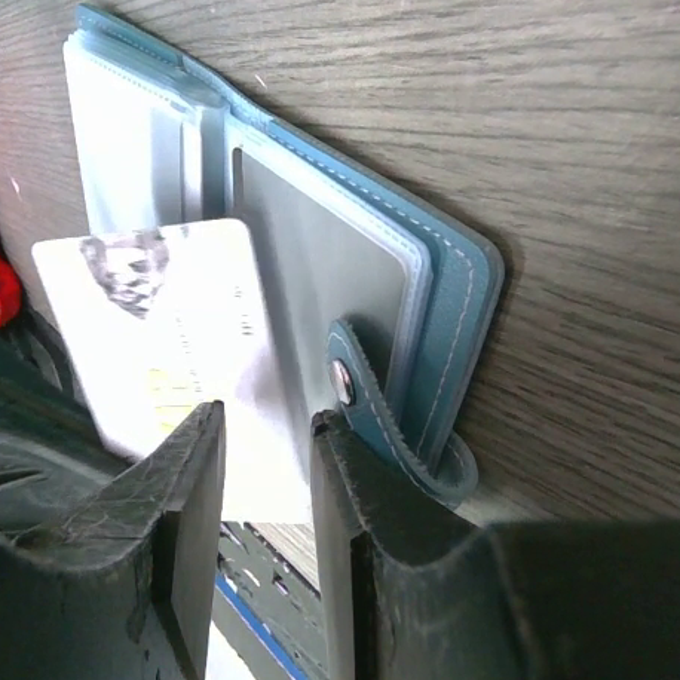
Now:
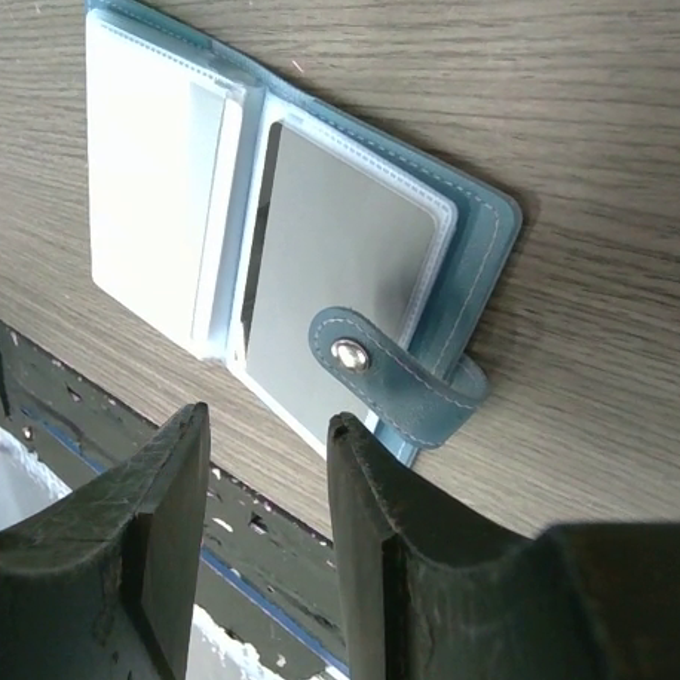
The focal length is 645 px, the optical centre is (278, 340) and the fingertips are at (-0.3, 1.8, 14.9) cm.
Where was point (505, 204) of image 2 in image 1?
[478, 249]
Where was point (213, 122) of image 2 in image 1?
[173, 149]
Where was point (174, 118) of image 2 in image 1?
[142, 145]
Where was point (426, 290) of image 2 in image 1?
[403, 351]
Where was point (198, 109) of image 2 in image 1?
[157, 136]
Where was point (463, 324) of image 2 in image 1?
[445, 398]
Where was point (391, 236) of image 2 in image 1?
[360, 284]
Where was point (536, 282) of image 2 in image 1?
[529, 353]
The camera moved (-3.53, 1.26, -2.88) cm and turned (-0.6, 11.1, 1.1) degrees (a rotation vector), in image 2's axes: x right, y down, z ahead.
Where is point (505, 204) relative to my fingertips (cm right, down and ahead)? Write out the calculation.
In image 1: (478, 249)
Lens distortion: small
With the camera's turn undone = (478, 249) rotated by (0.6, -11.1, -1.1) degrees = (346, 243)
Shift in x = 346 - 505 = -159 px
Pixels from centre = 346 - 278 = 68 px
Depth = (focal length × move right - pixels from centre × move ahead) / shift = (645 × (-3.53) - 68 × (-2.88)) / (-159) = (-2276.85 - (-195.84)) / (-159) = -2081.01 / (-159) = 13.1 cm
Right of the camera = (x - centre x) × depth / focal length = (505 - 278) × 13.1 / 645 = 4.6 cm
Down from the camera = (y - centre y) × depth / focal length = (204 - 340) × 13.1 / 645 = -2.8 cm
Offset = (right, down, depth) - fingertips = (4.6, -2.8, 13.1) - (-0.3, 1.8, 14.9) = (4.9, -4.6, -1.8) cm
Between the fingers? no
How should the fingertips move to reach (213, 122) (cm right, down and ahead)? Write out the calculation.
In image 1: (173, 149)
Lens distortion: small
With the camera's turn undone = (173, 149) rotated by (0.6, -11.1, -1.1) degrees = (34, 135)
Shift in x = 34 - 213 = -179 px
Pixels from centre = 34 - 278 = -244 px
Depth = (focal length × move right - pixels from centre × move ahead) / shift = (645 × (-3.53) - (-244) × (-2.88)) / (-179) = (-2276.85 - 702.72) / (-179) = -2979.57 / (-179) = 16.6 cm
Right of the camera = (x - centre x) × depth / focal length = (213 - 278) × 16.6 / 645 = -1.7 cm
Down from the camera = (y - centre y) × depth / focal length = (122 - 340) × 16.6 / 645 = -5.6 cm
Offset = (right, down, depth) - fingertips = (-1.7, -5.6, 16.6) - (-0.3, 1.8, 14.9) = (-1.4, -7.4, 1.7) cm
Between the fingers? no
